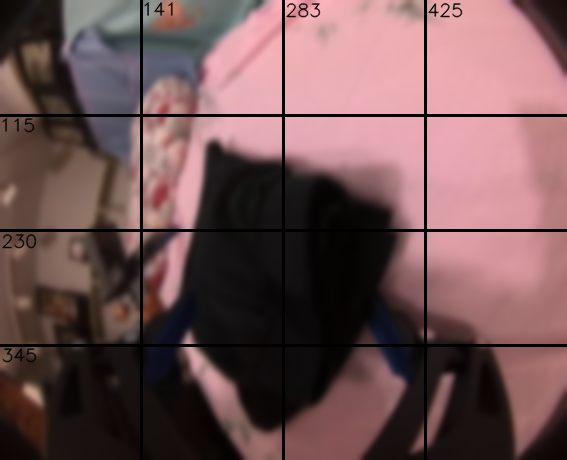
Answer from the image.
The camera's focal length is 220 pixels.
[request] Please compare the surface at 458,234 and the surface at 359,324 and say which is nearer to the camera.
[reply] surface at 458,234
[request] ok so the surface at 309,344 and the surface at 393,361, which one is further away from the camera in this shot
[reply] surface at 309,344
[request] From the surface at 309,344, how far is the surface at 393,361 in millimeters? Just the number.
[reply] 50
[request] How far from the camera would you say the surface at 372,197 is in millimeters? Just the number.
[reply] 116
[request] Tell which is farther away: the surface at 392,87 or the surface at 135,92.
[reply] surface at 135,92
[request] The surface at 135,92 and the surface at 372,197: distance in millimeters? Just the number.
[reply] 1034
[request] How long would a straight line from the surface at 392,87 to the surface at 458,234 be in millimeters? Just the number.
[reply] 101
